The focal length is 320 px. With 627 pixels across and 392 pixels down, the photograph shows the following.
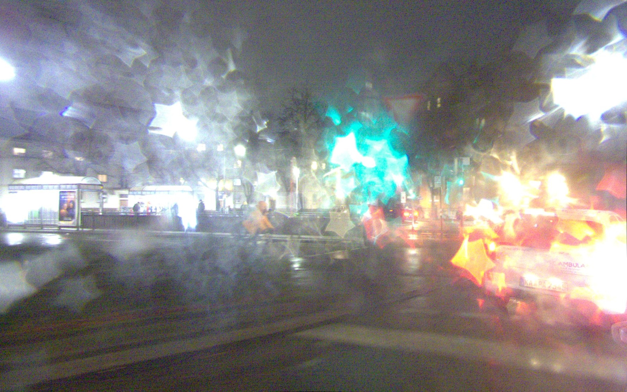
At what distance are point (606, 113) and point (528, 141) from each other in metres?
5.96

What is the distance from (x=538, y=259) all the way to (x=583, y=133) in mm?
34304

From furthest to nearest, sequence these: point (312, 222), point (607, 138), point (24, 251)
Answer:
1. point (607, 138)
2. point (312, 222)
3. point (24, 251)

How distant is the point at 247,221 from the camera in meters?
8.79

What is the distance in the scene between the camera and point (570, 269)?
3.82 meters

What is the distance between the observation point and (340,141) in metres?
30.3

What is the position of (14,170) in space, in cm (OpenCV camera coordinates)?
(-4196, -370, 4470)

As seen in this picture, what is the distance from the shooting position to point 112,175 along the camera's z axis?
173 ft

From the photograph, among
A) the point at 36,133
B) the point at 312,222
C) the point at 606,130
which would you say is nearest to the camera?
the point at 312,222

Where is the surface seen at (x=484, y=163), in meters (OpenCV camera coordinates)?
(18.94, -3.72, 36.05)

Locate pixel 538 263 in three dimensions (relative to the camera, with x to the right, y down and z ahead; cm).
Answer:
(281, 79, 406)

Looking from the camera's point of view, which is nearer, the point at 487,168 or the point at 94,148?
the point at 487,168

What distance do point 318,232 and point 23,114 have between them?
57.4 m

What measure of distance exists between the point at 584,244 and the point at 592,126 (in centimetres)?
3483

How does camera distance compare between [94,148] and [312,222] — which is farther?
[94,148]

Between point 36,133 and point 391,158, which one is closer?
point 391,158

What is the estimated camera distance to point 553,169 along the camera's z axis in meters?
30.3

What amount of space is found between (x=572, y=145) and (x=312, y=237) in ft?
97.9

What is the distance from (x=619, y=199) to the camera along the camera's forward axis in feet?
88.7

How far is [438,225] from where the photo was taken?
20.2 meters

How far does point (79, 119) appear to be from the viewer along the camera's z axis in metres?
50.4

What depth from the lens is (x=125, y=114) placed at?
184ft

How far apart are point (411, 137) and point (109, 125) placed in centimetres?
5885
